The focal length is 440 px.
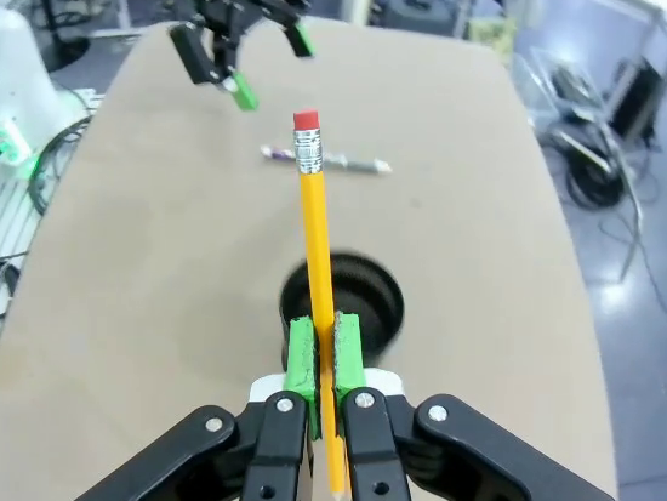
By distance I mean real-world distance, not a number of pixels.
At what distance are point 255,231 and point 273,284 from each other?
2.43 inches

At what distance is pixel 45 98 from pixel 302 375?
0.728 meters

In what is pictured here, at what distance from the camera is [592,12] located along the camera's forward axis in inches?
111.52

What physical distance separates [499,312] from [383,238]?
13.4cm

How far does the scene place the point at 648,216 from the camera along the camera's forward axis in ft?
5.523

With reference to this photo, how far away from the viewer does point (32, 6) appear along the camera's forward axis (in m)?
2.220

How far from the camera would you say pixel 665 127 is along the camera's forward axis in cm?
212.1

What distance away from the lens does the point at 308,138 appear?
0.389ft

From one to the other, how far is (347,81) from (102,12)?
8.007ft

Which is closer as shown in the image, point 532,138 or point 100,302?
point 100,302

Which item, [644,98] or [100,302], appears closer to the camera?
[100,302]

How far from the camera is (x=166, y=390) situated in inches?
13.02

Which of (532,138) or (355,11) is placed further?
(355,11)

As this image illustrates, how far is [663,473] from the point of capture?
1065mm

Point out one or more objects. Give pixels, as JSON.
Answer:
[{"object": "yellow pencil", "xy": [313, 232]}]

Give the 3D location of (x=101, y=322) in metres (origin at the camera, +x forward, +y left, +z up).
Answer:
(0.355, 0.208, -0.065)

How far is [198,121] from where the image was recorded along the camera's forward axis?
502mm

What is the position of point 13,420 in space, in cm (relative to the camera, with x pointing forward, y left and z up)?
(29.2, 27.9, -15.0)
